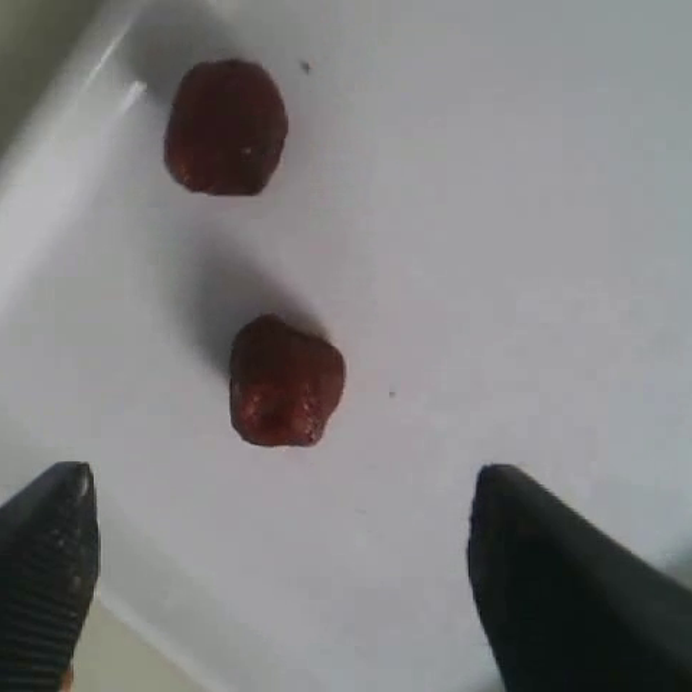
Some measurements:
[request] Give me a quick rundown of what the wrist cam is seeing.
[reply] Two small, dark reddish-brown wrinkled lumps sit on a smooth white surface with a raised edge, like a tray or plate. A few tiny dark specks are scattered around them. Dark gripper fingers poke in at the lower left and lower right.
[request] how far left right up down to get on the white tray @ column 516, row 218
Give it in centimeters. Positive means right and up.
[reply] [5.0, 3.9]
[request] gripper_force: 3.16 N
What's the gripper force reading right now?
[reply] The gripper force reads 3.16 N.
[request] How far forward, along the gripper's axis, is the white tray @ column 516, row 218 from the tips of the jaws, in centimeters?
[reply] 4.7
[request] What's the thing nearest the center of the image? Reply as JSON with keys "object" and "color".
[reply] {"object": "small wrinkled lump, looks like a dried fruit", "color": "dark reddish-brown"}
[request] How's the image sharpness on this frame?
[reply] Soft and a bit blurry.
